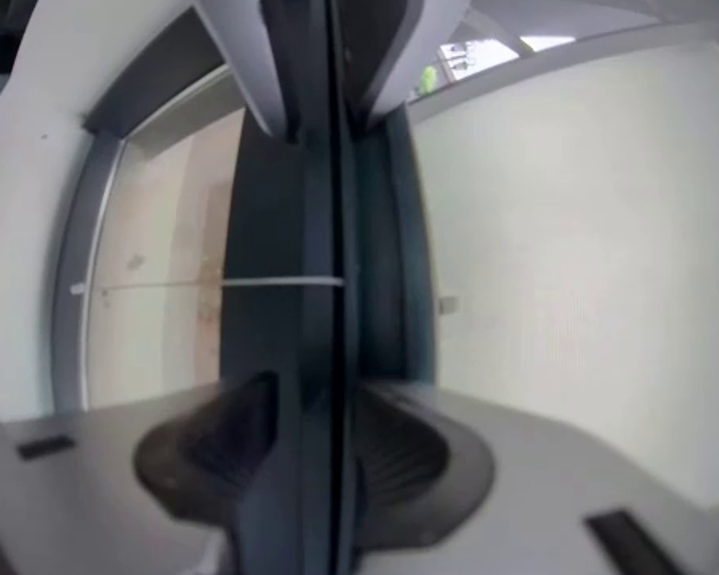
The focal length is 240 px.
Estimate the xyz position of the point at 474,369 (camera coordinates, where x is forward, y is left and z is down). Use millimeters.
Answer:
(373, -183, 130)

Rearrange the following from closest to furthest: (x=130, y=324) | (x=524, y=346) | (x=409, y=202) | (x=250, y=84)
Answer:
1. (x=250, y=84)
2. (x=409, y=202)
3. (x=524, y=346)
4. (x=130, y=324)

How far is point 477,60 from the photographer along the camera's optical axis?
328 mm

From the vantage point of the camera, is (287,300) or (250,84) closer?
(250,84)

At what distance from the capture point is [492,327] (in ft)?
1.199

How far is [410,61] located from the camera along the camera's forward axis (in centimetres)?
8.0

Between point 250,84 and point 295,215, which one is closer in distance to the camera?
point 250,84

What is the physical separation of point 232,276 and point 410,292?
0.344ft

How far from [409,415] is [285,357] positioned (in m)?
0.075

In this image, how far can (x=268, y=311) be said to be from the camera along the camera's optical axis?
0.126 meters

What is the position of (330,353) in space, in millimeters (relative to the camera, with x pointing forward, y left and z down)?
(119, 14, 33)

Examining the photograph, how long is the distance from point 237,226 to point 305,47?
150 mm

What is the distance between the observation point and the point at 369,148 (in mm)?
113

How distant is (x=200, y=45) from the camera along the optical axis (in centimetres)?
23.8

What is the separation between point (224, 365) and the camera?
0.449ft

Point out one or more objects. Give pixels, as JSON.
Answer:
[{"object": "thin pale cord", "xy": [176, 284]}]

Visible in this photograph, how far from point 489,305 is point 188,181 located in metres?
0.733

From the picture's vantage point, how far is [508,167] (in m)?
0.361
